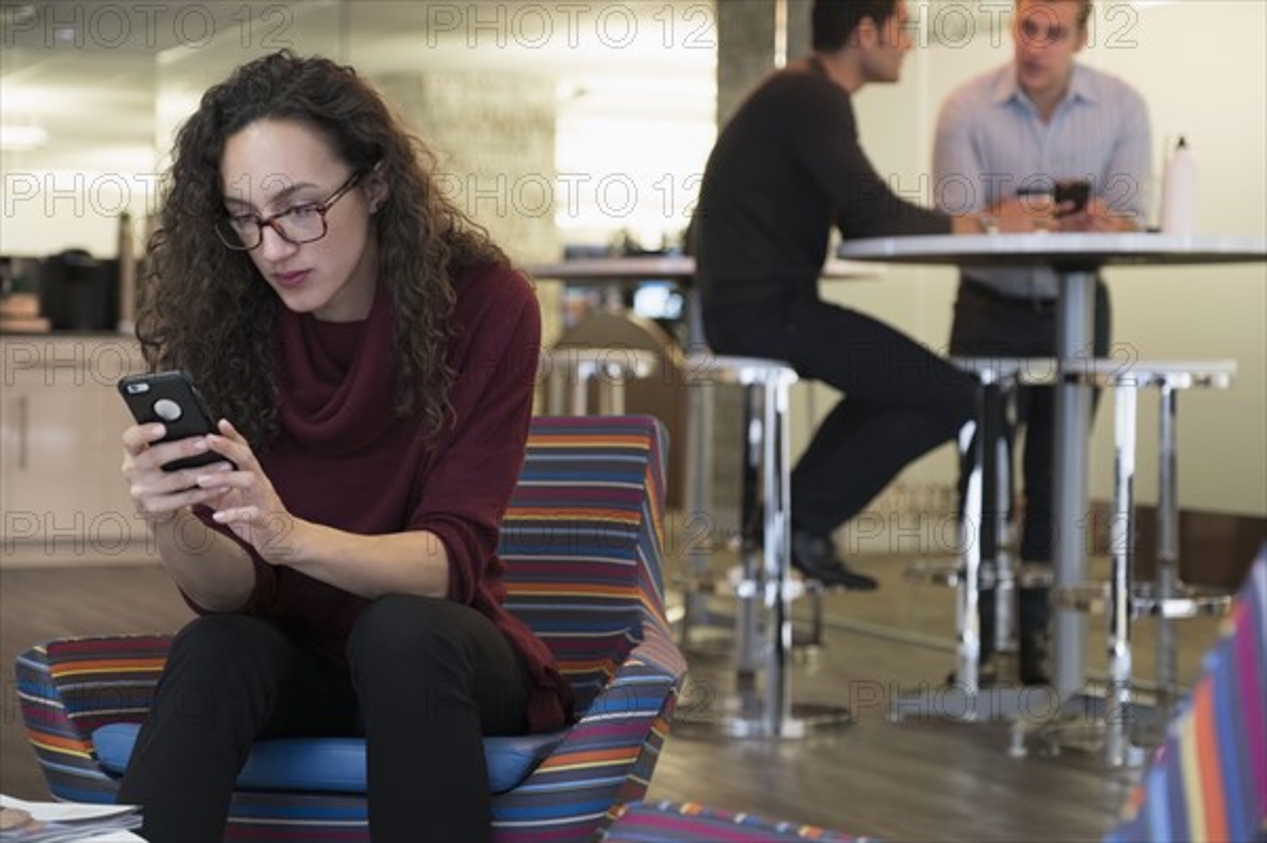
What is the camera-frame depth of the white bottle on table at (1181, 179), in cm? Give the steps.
Opposite edges: (1183, 135), (1177, 235)
Actual size across the view ~ 20.5 cm
Size in pixels = sqrt((1183 - 1177)**2 + (235 - 135)**2) = 100 px
Focal length ~ 2170 px
Depth = focal length * actual size / size in pixels = 2170 * 20.5 / 100 = 444.9 cm
